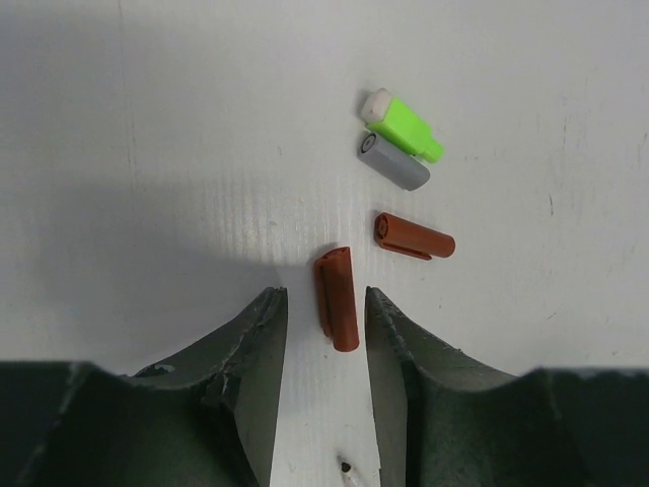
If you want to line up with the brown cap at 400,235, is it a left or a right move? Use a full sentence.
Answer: Aligning the TCP with the brown cap at 400,235 requires a shift to the right.
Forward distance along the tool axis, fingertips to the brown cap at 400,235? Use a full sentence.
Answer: Along the tool axis, the brown cap at 400,235 sits beyond the tool tip by 1.1 in.
